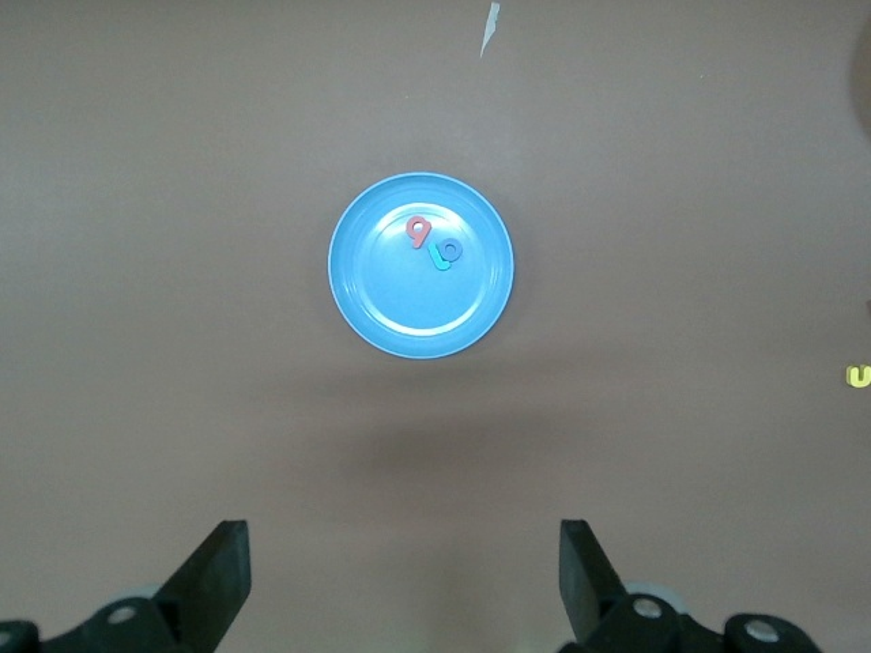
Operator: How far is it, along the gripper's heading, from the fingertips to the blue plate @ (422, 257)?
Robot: Close to 42.1 centimetres.
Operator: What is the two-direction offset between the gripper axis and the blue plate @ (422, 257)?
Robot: It's 0.9 centimetres left and 10.7 centimetres up.
